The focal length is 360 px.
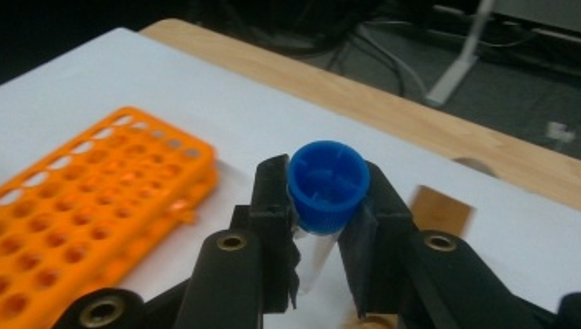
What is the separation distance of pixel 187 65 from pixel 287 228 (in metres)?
0.46

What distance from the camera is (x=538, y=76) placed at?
1.57 meters

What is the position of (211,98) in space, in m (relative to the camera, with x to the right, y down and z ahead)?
(-0.097, -0.081, 0.440)

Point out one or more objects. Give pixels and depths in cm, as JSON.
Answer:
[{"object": "orange rack", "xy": [53, 219], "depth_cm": 26.0}, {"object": "blue cap", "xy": [328, 184], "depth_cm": 9.1}]

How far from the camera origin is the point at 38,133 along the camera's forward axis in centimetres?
39.8

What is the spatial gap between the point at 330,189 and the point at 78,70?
20.30 inches

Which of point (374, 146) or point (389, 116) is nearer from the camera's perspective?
point (374, 146)

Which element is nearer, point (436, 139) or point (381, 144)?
point (381, 144)

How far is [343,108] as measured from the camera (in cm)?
45.8

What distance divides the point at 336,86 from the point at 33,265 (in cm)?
38.7

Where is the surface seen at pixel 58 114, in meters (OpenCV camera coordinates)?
(-0.277, -0.059, 0.419)

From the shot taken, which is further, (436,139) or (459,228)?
(436,139)

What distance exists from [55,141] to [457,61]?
5.333ft

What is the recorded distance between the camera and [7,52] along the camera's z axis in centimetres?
86.9

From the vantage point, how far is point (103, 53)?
20.28 inches

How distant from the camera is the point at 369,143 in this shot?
384 mm

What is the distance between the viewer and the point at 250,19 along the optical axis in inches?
62.53

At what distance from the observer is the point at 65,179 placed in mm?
285
